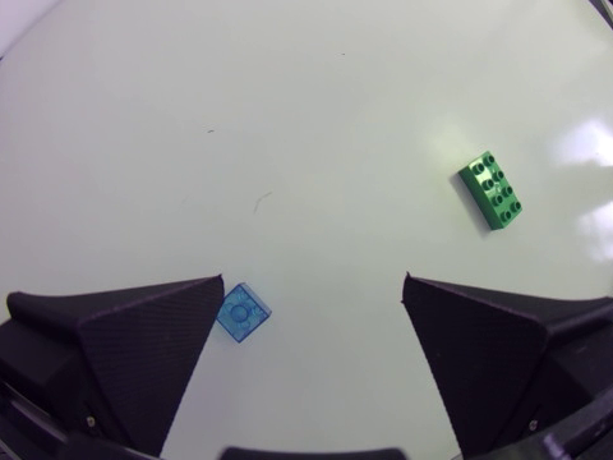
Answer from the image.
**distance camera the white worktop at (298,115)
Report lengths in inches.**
9.1 inches

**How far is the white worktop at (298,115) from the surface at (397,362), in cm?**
22.2 centimetres

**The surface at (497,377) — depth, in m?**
0.053 metres

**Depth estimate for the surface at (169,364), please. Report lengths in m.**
0.071 metres

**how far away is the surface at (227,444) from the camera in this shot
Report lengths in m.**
0.202 metres

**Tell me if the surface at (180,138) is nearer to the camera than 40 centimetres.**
yes

